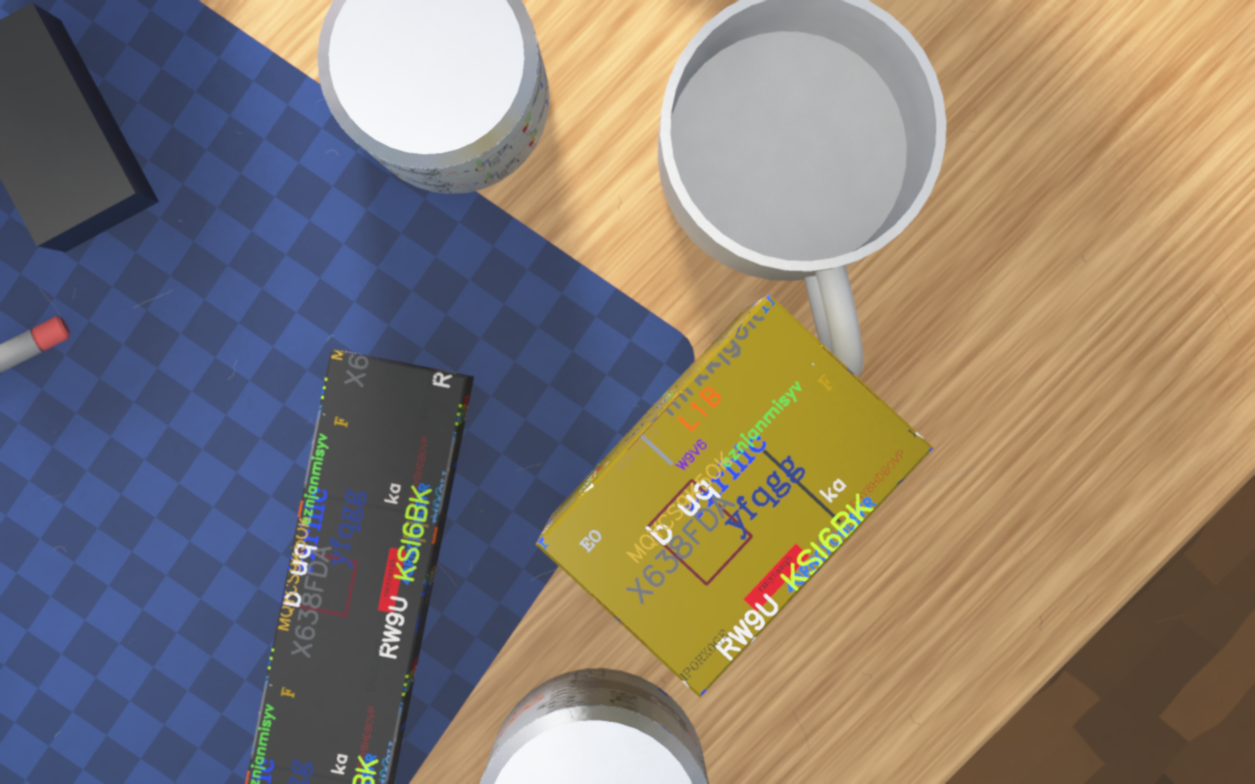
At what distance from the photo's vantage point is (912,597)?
910 millimetres

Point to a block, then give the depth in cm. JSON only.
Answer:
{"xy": [61, 138], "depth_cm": 86.4}

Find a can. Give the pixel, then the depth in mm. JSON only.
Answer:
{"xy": [436, 86], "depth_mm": 786}

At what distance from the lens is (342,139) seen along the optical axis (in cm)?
90.8

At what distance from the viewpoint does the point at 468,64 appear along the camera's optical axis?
786 millimetres

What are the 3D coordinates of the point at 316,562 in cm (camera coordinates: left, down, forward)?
(10.2, 5.6, 86.8)

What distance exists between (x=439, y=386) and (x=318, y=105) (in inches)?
4.48

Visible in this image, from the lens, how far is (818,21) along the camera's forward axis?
34.25 inches

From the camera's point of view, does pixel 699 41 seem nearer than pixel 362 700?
Yes

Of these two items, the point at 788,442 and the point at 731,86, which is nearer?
the point at 788,442

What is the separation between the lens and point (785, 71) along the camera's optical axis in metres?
0.90

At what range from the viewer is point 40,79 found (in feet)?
2.83

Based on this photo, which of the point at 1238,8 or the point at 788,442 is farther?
the point at 1238,8

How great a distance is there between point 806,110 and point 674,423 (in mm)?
198

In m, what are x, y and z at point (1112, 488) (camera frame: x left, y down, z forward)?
(-0.167, 0.033, 0.909)

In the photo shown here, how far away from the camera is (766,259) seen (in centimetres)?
81.7

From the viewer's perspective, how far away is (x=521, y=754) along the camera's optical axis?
800mm

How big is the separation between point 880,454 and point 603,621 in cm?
19.4

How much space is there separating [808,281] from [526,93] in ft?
0.47
